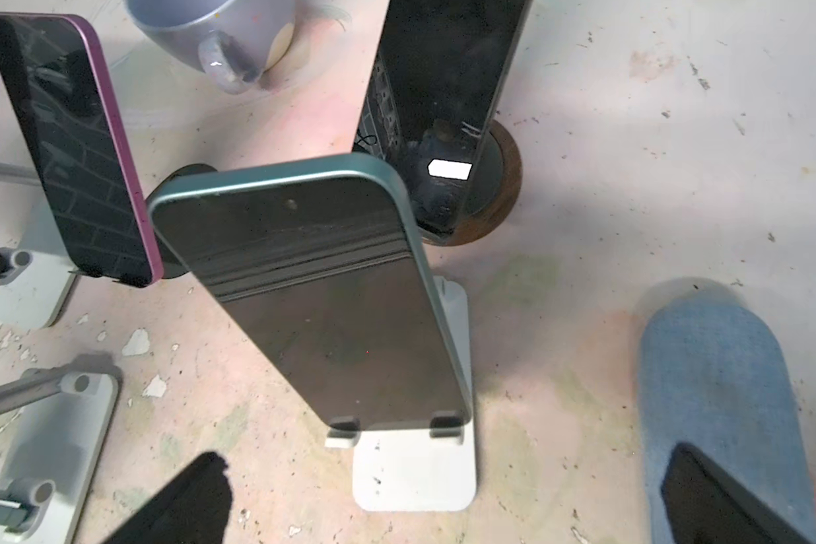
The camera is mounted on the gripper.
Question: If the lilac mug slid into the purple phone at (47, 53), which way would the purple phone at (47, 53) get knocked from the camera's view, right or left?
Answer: left

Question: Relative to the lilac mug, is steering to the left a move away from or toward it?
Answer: toward

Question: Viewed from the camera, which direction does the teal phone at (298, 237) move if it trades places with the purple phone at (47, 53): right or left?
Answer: left

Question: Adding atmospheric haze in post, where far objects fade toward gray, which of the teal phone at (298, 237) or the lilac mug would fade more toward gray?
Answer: the lilac mug

